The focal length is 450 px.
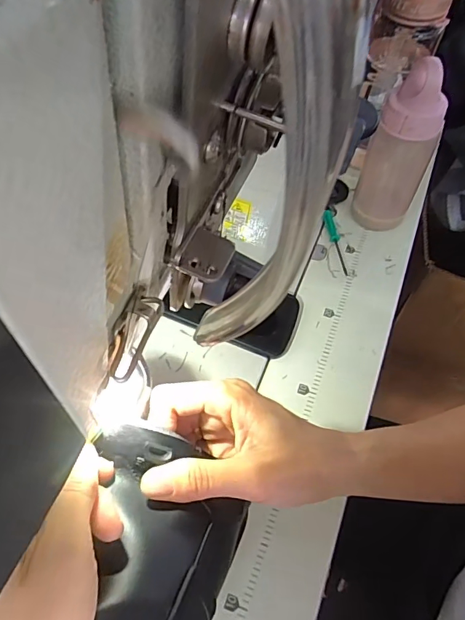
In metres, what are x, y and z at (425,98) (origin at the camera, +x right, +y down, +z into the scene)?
(0.186, -0.204, 0.431)

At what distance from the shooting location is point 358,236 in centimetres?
56.7

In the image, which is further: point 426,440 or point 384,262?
point 384,262

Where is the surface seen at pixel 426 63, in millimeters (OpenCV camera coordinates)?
(186, -236, 429)

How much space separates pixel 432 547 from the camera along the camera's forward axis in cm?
52.1

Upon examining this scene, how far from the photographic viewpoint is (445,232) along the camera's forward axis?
2.609 feet

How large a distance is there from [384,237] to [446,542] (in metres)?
0.368

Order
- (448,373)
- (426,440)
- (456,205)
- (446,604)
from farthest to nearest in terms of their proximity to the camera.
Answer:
(448,373), (456,205), (446,604), (426,440)

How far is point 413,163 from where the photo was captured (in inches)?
20.83

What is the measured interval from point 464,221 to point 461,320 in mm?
172

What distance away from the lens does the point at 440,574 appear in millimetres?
498

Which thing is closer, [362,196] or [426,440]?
[426,440]

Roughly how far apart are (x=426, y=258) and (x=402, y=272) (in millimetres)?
186

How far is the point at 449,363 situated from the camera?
82.4 cm

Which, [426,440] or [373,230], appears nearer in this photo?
[426,440]

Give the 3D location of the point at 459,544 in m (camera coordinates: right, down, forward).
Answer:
(0.261, 0.270, 0.516)

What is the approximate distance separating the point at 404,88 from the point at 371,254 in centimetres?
18.5

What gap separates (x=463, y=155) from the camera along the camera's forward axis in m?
0.745

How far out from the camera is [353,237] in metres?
0.566

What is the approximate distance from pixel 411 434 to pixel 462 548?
0.977 ft

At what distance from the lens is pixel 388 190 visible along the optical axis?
1.834 ft

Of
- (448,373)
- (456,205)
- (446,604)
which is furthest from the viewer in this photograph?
(448,373)

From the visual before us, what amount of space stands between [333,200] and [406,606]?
48.1cm
